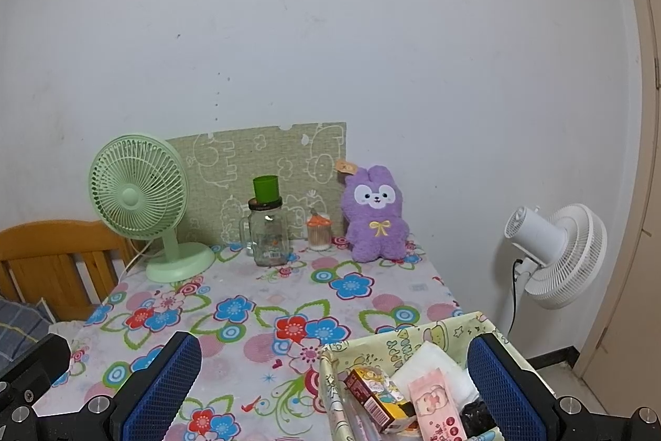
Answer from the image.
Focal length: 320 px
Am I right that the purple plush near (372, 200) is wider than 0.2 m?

No

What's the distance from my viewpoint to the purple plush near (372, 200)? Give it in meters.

0.688

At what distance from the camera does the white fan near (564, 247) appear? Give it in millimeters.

648

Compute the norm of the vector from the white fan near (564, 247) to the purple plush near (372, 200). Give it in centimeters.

49.8

